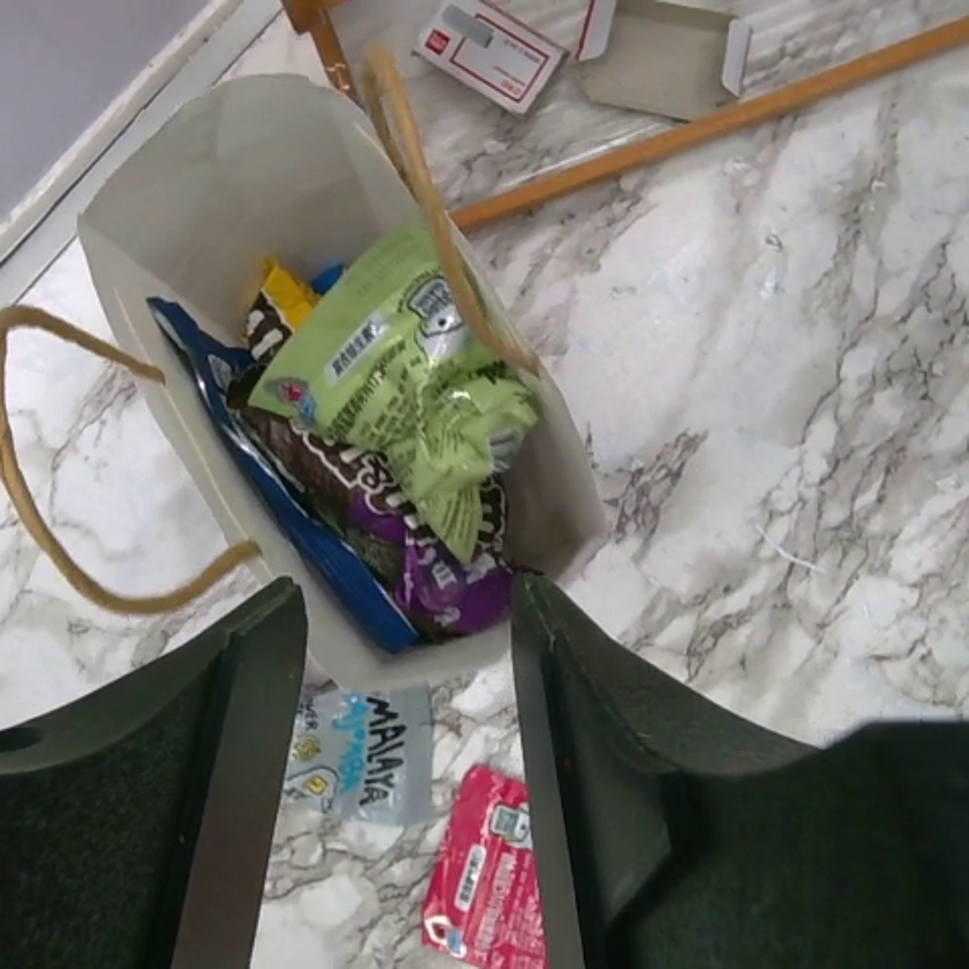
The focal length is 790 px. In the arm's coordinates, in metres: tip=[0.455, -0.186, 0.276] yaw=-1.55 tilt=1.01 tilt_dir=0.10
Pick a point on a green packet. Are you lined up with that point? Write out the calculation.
Green packet: at (382, 372)
Where the gripper would land, going straight down: (465, 594)
Error right in the image ≈ -0.022 m
Error up in the image ≈ 0.067 m
Image right, in the arm's axes = (cos(yaw), sin(yaw)) = (cos(-1.55), sin(-1.55)) = (0.021, -1.000)
Image up, in the arm's axes = (-sin(yaw), cos(yaw)) = (1.000, 0.021)
Move = error right · image right + error up · image up = -0.022 · (0.021, -1.000) + 0.067 · (1.000, 0.021) = (0.067, 0.023) m
Target = tip + move = (0.455, -0.186) + (0.067, 0.023) = (0.522, -0.163) m
Distance to move = √(0.067² + 0.023²) = 0.071 m
Lined up (within 0.02 m)? 0.071 ≥ 0.02, so no
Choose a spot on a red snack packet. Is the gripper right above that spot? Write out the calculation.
Red snack packet: at (481, 909)
Where the gripper would land, going straight down: (465, 594)
Error right in the image ≈ -0.005 m, after correcting for the viewing angle (in raw pixels, the point is right of the landing spot)
Error up in the image ≈ -0.152 m
Image right, in the arm's axes = (cos(yaw), sin(yaw)) = (cos(-1.55), sin(-1.55)) = (0.021, -1.000)
Image up, in the arm's axes = (-sin(yaw), cos(yaw)) = (1.000, 0.021)
Move = error right · image right + error up · image up = -0.005 · (0.021, -1.000) + (-0.152) · (1.000, 0.021) = (-0.152, 0.002) m
Target = tip + move = (0.455, -0.186) + (-0.152, 0.002) = (0.303, -0.184) m
Distance to move = √((-0.152)² + 0.002²) = 0.152 m
Lined up (within 0.02 m)? 0.152 ≥ 0.02, so no
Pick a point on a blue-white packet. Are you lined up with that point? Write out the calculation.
Blue-white packet: at (225, 364)
Where the gripper would land, going straight down: (465, 594)
Error right in the image ≈ -0.086 m
Error up in the image ≈ 0.083 m
Image right, in the arm's axes = (cos(yaw), sin(yaw)) = (cos(-1.55), sin(-1.55)) = (0.021, -1.000)
Image up, in the arm's axes = (-sin(yaw), cos(yaw)) = (1.000, 0.021)
Move = error right · image right + error up · image up = -0.086 · (0.021, -1.000) + 0.083 · (1.000, 0.021) = (0.081, 0.088) m
Target = tip + move = (0.455, -0.186) + (0.081, 0.088) = (0.536, -0.098) m
Distance to move = √(0.081² + 0.088²) = 0.120 m
Lined up (within 0.02 m)? 0.120 ≥ 0.02, so no
